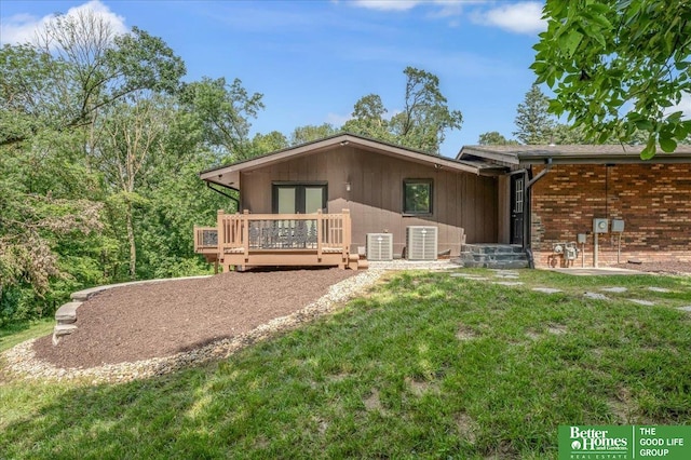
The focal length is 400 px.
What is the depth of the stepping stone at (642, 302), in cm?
498.4
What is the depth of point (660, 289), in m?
5.955
